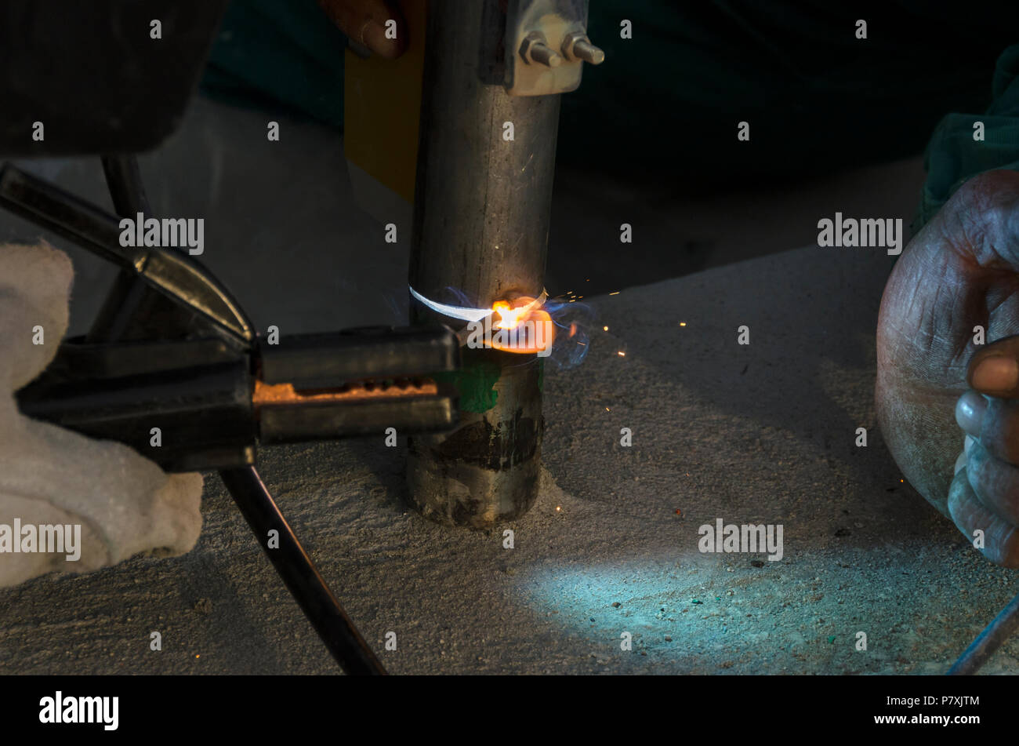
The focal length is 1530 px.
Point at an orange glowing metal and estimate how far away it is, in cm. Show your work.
Position in the image: (333, 394)
Opposite edges: (252, 395), (437, 389)
Apparent size = √((437 - 252)² + (395 - 389)²) = 185 px
True size ≈ 6.5 cm
Distance from the camera = focal length · true size / apparent size = 1530 · 6.5 / 185 = 53.8 cm
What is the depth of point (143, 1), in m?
0.472
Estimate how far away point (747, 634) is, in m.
0.707
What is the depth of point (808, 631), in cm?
70.8
